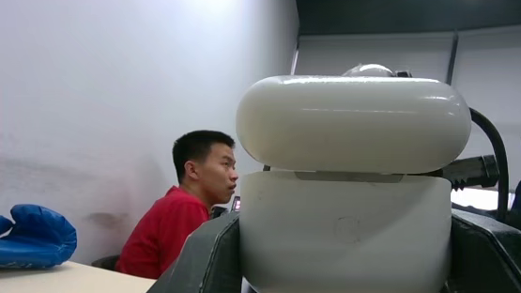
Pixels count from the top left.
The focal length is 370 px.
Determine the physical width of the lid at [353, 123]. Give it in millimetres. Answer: About 21 mm, judging by the image.
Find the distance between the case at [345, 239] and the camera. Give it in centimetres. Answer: It's roughly 8.6 cm from the lens.
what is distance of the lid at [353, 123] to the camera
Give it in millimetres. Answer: About 78 mm.
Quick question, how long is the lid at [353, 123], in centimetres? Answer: I make the lid at [353, 123] about 5.2 cm.
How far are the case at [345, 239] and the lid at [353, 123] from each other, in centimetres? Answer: My estimate is 2.7 cm.
